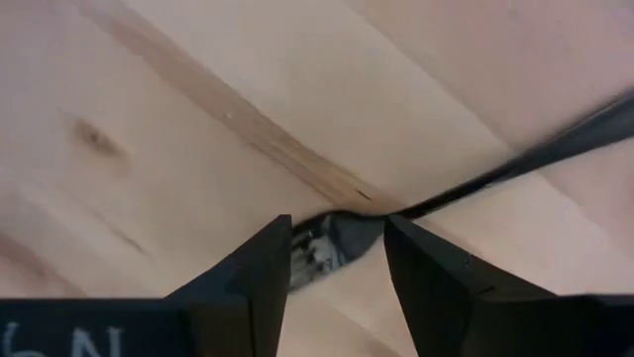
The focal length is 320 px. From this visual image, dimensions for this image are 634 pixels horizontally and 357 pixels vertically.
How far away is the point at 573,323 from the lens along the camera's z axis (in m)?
0.041

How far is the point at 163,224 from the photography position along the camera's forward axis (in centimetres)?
13.1

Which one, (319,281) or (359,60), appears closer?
(359,60)

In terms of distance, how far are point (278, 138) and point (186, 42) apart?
4.6 cm

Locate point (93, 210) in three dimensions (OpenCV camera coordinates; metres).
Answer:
(-0.092, 0.013, 0.133)

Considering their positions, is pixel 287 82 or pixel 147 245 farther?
pixel 147 245

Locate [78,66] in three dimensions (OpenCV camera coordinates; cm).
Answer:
(-8.7, -4.1, 11.8)

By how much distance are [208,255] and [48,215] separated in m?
0.071

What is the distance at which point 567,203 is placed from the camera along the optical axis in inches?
4.56

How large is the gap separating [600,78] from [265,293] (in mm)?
123

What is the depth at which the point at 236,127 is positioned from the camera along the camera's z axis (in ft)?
0.389

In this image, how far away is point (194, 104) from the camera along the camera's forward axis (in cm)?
11.8

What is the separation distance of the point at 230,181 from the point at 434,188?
7.6 centimetres

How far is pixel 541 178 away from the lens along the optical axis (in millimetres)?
114

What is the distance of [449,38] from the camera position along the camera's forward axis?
104 mm

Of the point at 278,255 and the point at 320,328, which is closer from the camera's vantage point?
the point at 278,255

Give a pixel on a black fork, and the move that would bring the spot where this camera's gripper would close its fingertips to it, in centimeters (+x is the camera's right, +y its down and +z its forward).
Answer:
[341,235], offset (-0.1, 0.3, 1.6)

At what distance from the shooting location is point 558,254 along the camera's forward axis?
0.121 meters
